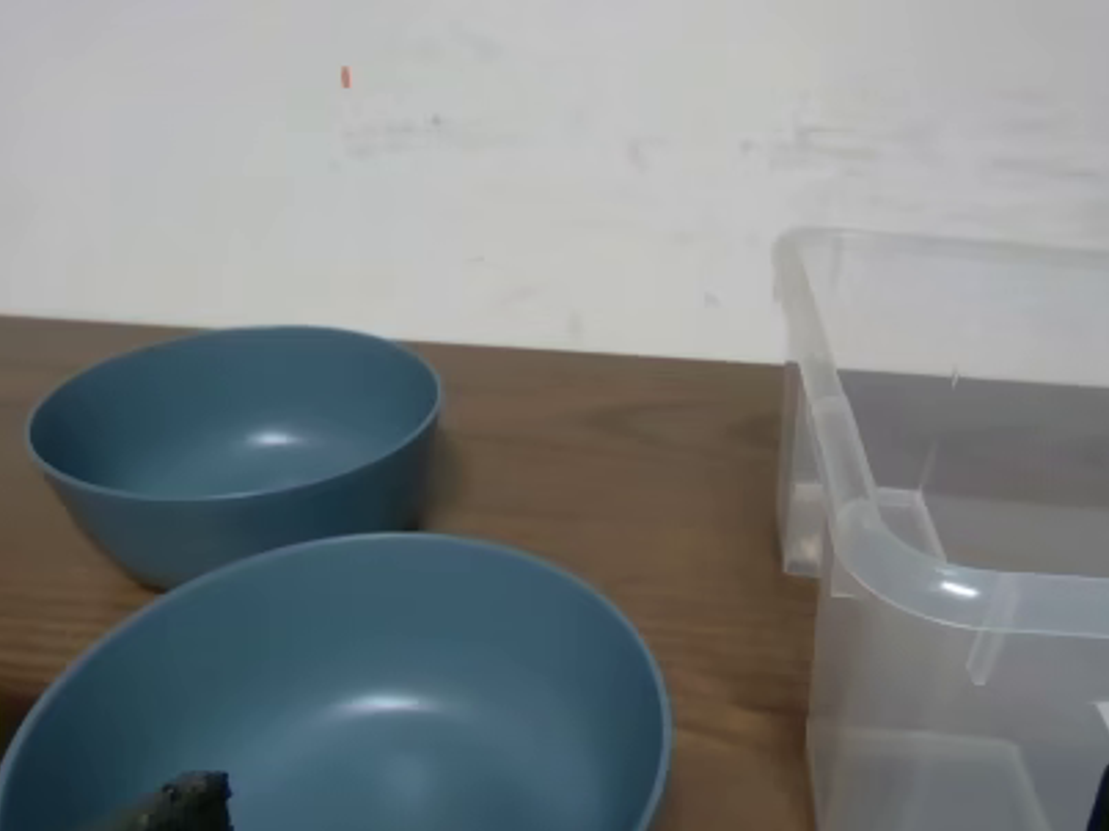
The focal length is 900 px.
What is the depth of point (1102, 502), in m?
0.46
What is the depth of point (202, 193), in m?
0.57
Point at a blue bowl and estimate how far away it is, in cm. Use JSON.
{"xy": [232, 444], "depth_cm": 46.2}
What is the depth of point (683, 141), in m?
0.54
